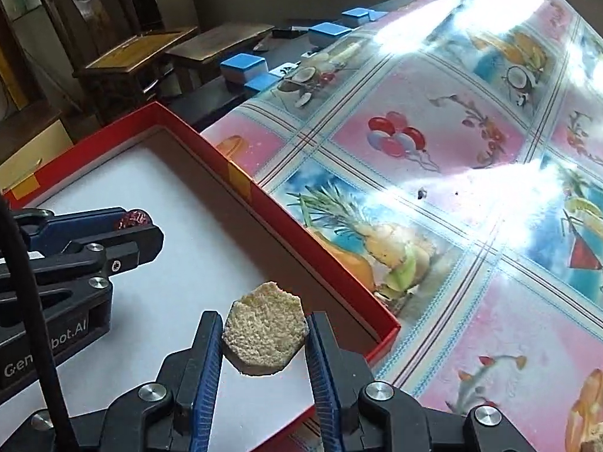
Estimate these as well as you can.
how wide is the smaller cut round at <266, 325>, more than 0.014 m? Yep
